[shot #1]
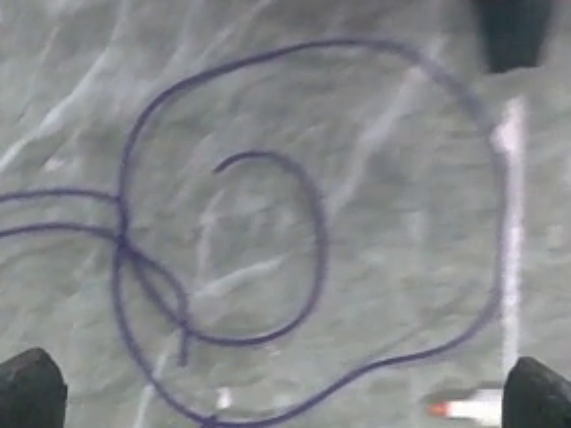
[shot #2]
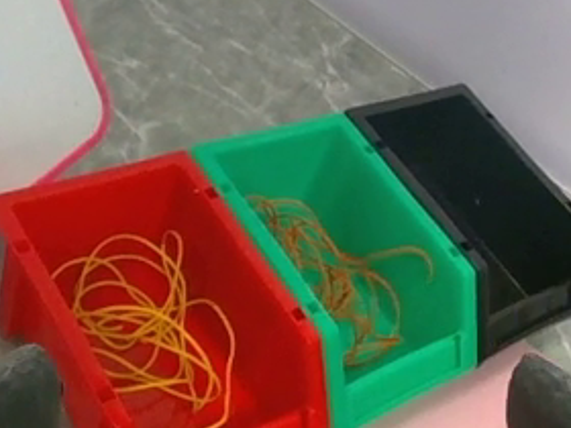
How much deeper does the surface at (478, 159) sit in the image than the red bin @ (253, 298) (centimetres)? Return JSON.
{"result_cm": 16.5}
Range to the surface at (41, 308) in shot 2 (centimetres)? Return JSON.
{"result_cm": 42.0}
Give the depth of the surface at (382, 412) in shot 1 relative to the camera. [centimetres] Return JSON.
{"result_cm": 29.0}
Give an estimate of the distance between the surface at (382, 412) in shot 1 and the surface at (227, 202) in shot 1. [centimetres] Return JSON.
{"result_cm": 8.7}
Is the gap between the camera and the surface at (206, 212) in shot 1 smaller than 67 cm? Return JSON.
{"result": true}
